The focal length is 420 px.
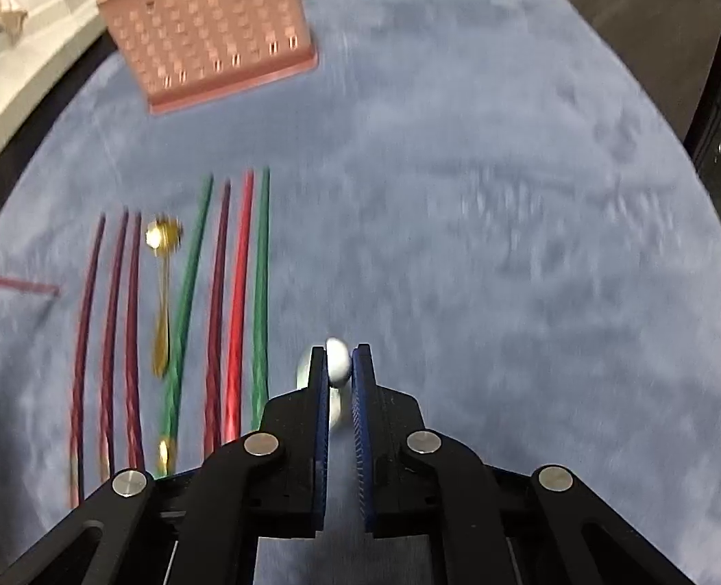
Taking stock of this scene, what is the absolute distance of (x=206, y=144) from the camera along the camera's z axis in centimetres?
33.8

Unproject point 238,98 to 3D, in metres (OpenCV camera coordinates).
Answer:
(-0.117, -0.187, 0.368)

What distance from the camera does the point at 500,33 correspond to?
0.37m

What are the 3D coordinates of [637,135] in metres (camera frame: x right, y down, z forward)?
(0.231, -0.123, 0.278)

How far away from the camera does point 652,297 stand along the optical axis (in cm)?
21.3

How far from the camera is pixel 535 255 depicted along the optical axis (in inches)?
9.43

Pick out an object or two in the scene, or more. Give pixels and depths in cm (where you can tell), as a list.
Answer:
- blue mat [508,206]: 26.0 cm
- gold spoon [162,277]: 27.2 cm
- silver spoon [337,362]

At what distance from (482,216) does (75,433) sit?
300 millimetres

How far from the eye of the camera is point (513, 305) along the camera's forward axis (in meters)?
0.23

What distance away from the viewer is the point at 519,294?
22.9 cm

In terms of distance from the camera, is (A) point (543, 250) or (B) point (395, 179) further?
(B) point (395, 179)

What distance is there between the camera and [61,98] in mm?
501

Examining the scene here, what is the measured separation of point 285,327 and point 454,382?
0.327 ft

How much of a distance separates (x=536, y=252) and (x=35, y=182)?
502 mm

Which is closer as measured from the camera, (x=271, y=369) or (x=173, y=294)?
(x=271, y=369)

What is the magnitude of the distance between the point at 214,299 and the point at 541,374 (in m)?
0.19

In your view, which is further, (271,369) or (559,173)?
(559,173)

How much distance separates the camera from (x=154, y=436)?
217 mm
